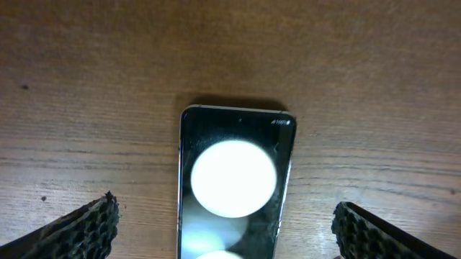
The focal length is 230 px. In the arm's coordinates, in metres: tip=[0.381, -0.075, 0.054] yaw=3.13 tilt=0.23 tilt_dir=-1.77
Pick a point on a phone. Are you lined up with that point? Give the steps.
Phone: at (238, 139)
Where the gripper would land: (225, 162)
Offset right in the picture ≈ 0.007 m
Offset up in the picture ≈ 0.015 m
Picture right, in the arm's axes = (cos(yaw), sin(yaw)) = (cos(3.13), sin(3.13)) = (-1.000, 0.012)
Picture up, in the arm's axes = (-sin(yaw), cos(yaw)) = (-0.012, -1.000)
Move = offset right * picture right + offset up * picture up = 0.007 * (-1.000, 0.012) + 0.015 * (-0.012, -1.000) = (-0.007, -0.015) m
Target = tip + move = (0.381, -0.075) + (-0.007, -0.015) = (0.374, -0.090) m
Length of the move = sqrt((-0.007)^2 + (-0.015)^2) = 0.017 m
Lined up (within 0.02 m)? 0.017 < 0.02, so yes
